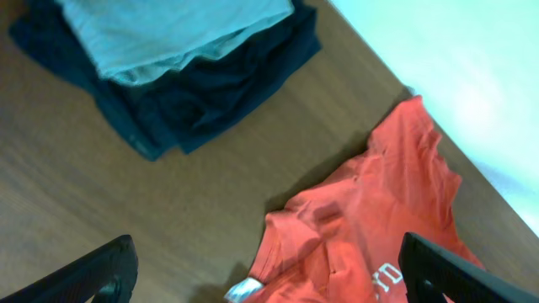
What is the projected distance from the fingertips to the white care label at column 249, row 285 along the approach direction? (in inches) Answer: Roughly 5.7 in
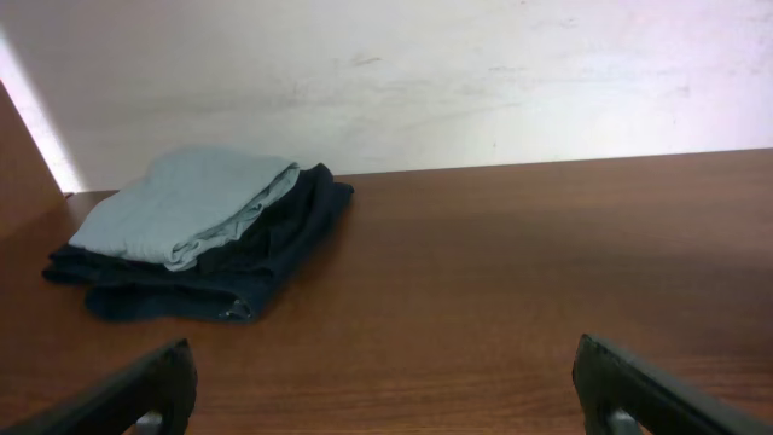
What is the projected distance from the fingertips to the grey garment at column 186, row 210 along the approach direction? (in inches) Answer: Roughly 11.9 in
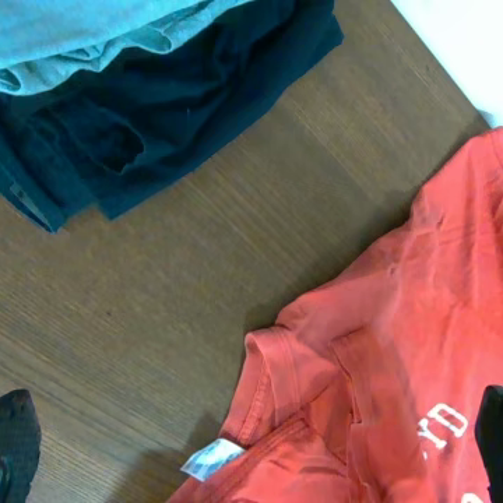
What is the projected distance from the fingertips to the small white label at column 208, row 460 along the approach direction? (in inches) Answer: Roughly 5.9 in
